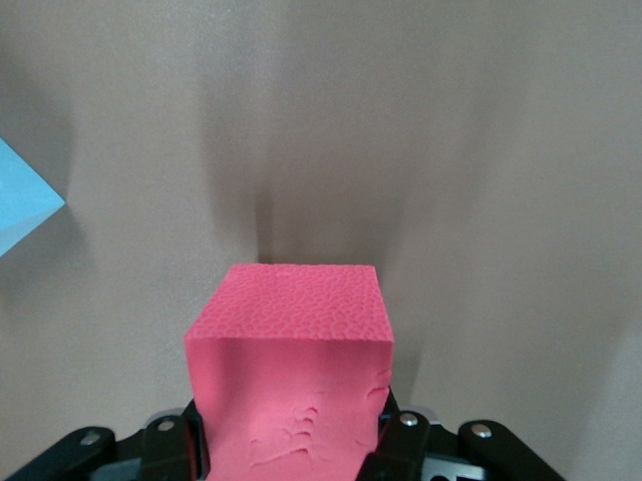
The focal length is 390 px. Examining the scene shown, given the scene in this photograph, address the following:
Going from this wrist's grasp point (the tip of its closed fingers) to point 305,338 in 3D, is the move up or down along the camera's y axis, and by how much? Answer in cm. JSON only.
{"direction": "up", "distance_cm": 3.2}

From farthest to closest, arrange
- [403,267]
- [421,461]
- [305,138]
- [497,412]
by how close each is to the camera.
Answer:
[497,412] → [403,267] → [305,138] → [421,461]

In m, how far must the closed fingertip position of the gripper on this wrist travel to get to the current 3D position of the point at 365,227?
0.080

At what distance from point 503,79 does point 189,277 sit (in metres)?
0.177

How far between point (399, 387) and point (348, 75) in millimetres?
173

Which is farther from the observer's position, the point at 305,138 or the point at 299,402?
the point at 305,138

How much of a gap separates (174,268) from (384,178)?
113 mm

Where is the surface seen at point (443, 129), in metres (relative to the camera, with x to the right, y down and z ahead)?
(0.057, -0.053, 0.182)

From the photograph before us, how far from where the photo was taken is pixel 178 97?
0.550 ft

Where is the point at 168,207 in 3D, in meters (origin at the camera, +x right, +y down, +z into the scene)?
(-0.073, -0.016, 0.183)

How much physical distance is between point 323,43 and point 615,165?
0.158 m

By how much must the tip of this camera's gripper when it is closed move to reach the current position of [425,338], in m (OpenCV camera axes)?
(0.069, -0.005, 0.055)

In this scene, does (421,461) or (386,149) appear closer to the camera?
(421,461)

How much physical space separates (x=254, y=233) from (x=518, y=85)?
0.466 ft

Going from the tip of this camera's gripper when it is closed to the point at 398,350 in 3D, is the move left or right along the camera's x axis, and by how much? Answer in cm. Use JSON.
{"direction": "right", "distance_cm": 5.3}

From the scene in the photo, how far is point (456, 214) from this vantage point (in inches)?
7.72

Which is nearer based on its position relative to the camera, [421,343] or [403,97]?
[403,97]

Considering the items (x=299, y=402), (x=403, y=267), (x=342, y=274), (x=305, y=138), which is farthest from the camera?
(x=403, y=267)

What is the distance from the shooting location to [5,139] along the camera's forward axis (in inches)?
6.60

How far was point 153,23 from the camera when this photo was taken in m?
0.158

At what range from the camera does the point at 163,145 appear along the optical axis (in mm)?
174

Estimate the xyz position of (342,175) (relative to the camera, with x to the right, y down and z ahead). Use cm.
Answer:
(0.9, -3.2, 18.5)

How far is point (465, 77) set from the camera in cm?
17.5

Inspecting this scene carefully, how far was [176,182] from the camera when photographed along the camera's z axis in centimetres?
18.0

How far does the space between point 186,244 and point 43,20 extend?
10.6 cm

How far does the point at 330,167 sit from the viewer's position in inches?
7.22

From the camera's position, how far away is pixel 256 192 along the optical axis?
0.604ft
